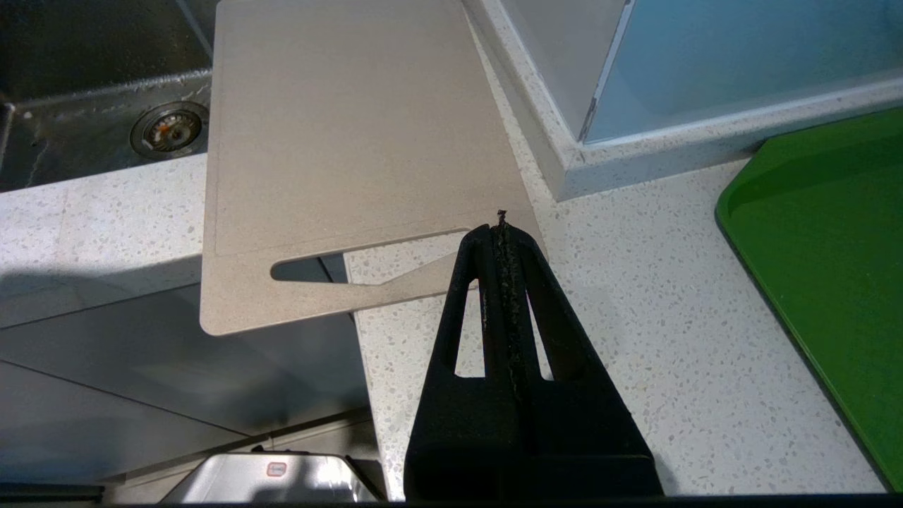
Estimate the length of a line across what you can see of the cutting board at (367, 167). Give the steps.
True size: about 24.9 cm
Edge pixels: (207, 167), (517, 167)
Apparent size = 517 - 207 = 310 px
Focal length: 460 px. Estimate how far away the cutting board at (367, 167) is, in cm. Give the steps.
Depth = focal length * true size / apparent size = 460 * 24.9 / 310 = 36.9 cm
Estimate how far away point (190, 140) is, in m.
0.674
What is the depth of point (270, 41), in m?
0.429
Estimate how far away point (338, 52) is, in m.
0.420
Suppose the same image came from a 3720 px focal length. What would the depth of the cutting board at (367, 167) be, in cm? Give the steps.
Depth = focal length * true size / apparent size = 3720 * 24.9 / 310 = 298.8 cm
